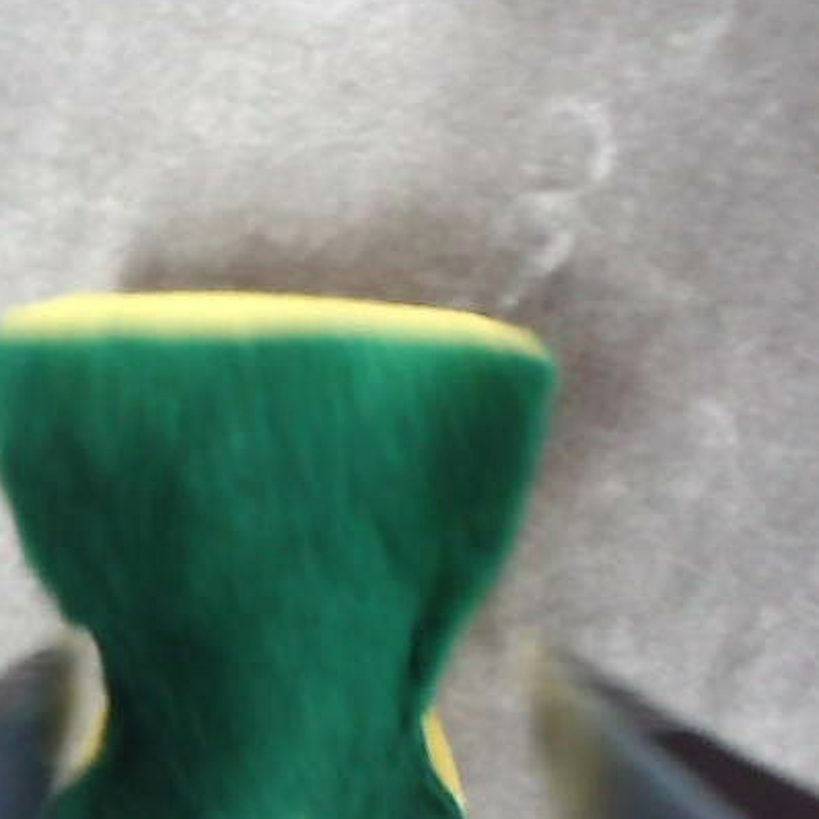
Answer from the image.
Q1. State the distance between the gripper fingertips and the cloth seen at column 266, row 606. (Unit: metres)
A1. About 0.031 m

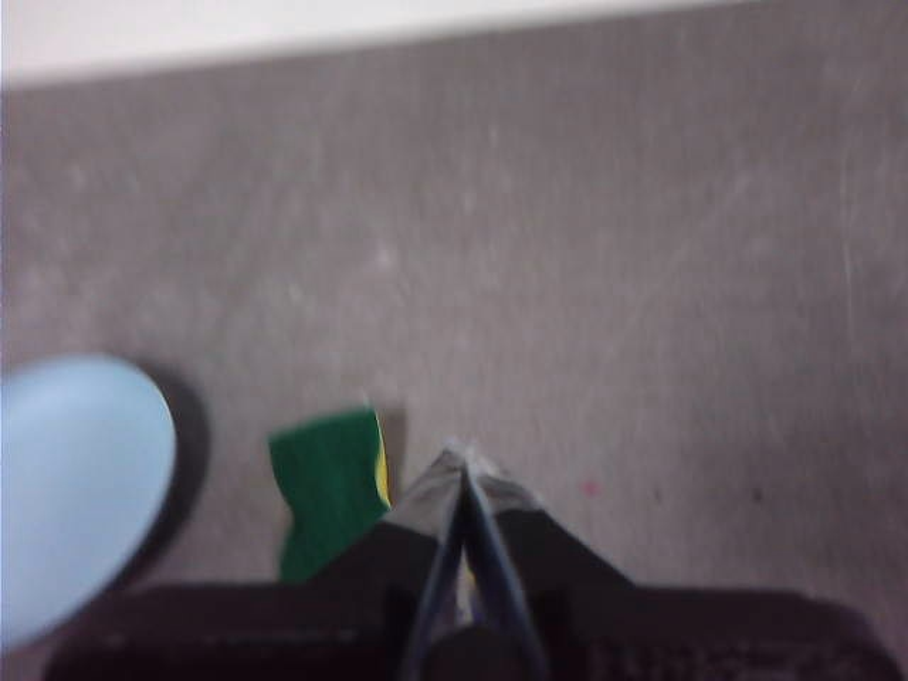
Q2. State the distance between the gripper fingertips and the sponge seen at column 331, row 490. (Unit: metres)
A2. About 0.251 m

